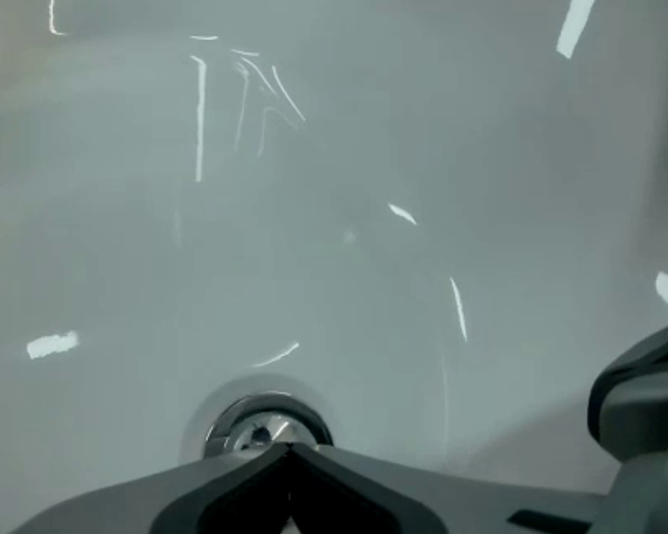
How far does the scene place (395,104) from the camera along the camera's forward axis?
9.77 inches

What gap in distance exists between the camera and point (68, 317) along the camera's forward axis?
0.074 meters

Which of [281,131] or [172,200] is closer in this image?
[172,200]

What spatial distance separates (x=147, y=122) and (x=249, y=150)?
0.095 m

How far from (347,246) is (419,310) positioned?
0.232ft

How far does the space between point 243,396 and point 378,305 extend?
0.348 feet

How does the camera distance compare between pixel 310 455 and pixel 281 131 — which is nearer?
pixel 310 455

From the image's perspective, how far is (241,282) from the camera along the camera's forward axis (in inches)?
5.15

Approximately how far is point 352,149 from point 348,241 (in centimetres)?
11.3

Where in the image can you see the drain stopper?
(261, 430)

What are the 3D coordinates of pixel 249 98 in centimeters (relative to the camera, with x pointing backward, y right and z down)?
(-26.0, -8.6, -19.8)

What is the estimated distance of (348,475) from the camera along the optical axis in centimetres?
6.4

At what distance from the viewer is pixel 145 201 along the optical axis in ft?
0.422

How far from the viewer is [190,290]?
114 millimetres

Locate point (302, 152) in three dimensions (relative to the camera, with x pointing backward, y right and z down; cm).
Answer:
(-22.9, -2.6, -10.7)

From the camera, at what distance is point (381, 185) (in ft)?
0.759

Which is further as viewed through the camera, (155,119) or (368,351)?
(155,119)

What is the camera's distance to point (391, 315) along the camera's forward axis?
0.170m
